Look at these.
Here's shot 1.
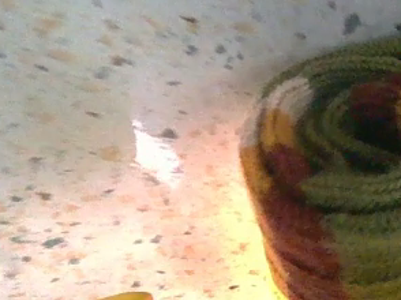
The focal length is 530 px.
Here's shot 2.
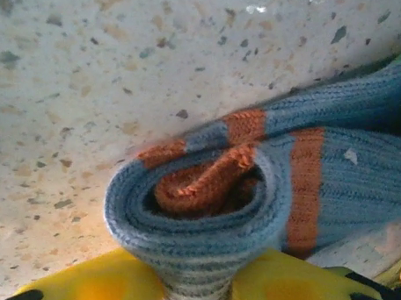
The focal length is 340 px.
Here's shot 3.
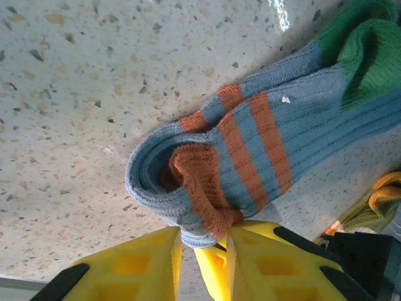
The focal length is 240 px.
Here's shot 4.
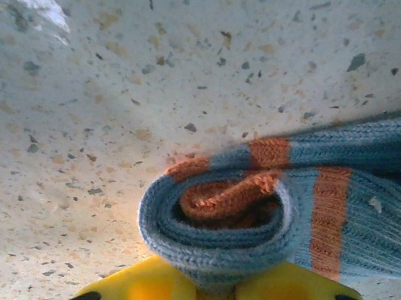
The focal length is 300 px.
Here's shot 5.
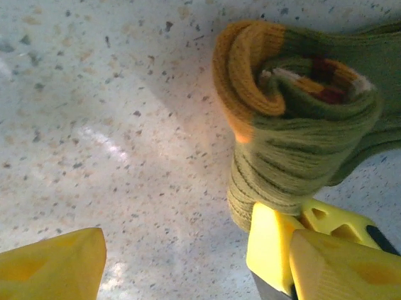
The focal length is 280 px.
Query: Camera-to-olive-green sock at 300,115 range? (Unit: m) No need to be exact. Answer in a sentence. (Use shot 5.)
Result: I'd say 0.09 m.
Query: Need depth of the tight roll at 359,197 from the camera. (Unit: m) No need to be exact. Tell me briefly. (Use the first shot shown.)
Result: Close to 0.08 m.
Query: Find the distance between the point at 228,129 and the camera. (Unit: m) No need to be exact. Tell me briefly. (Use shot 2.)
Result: Approximately 0.08 m.
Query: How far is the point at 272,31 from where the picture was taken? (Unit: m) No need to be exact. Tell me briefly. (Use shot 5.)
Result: Around 0.10 m.
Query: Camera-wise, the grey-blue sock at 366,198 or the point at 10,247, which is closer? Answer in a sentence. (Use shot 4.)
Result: Pretty sure it's the grey-blue sock at 366,198.
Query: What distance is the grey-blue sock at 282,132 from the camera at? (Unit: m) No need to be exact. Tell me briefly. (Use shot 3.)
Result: About 0.12 m from the camera.
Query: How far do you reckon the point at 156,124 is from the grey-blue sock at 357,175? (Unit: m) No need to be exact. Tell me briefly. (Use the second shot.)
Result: About 0.06 m apart.
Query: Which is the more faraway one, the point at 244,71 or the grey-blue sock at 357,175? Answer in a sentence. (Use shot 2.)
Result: The grey-blue sock at 357,175 is farther.
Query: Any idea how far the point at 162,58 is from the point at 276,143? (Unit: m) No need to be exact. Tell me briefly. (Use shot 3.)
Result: roughly 0.07 m
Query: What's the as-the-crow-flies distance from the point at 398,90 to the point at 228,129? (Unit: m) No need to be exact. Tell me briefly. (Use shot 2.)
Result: Somewhere around 0.05 m.
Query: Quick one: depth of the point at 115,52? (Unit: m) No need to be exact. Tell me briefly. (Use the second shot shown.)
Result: 0.06 m.
